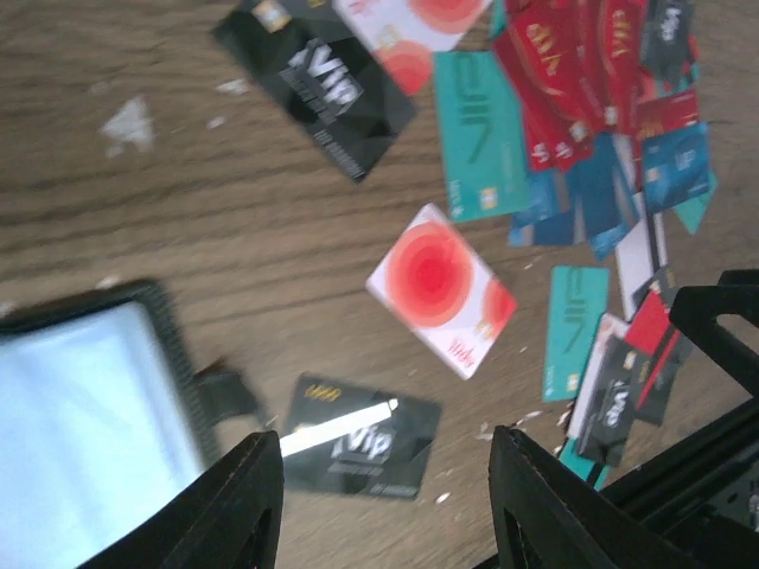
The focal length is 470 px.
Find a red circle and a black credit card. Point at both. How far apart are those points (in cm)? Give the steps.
Red circle: pixel (431, 272), depth ≈ 24.1 cm
Black credit card: pixel (607, 426), depth ≈ 32.3 cm
Gap across the image ≈ 16.9 cm
Depth gap = 32.3 - 24.1 = 8.2 cm
Total distance = sqrt(gap across the image^2 + depth gap^2) = sqrt(16.9^2 + 8.2^2) = 18.8 cm
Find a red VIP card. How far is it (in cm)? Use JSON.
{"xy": [620, 80], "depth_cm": 30.1}
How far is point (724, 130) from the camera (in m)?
0.372
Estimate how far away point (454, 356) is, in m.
0.253
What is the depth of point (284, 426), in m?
0.209
